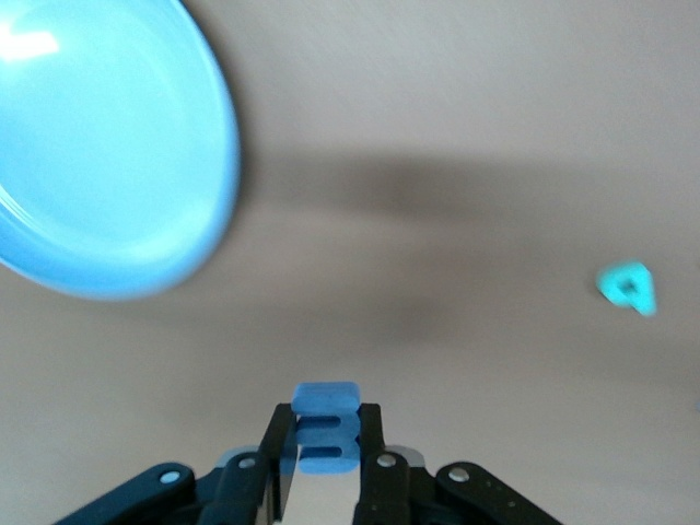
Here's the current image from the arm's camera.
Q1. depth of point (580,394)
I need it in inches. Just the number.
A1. 11.2

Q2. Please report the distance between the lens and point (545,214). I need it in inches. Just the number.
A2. 9.5

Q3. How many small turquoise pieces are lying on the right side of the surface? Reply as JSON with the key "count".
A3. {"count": 1}

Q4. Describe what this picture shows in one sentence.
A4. A black gripper with blue fingertip pads points toward a plain grayish surface, with part of a shiny blue dish at the upper left and a small turquoise piece on the right.

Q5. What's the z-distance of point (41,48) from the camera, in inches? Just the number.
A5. 9.0

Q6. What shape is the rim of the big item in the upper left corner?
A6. Round and curved

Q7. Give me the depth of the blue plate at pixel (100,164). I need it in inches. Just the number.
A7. 9.8

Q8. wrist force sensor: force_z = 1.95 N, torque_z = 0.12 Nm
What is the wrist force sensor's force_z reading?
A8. The force_z reading is 1.95 N.

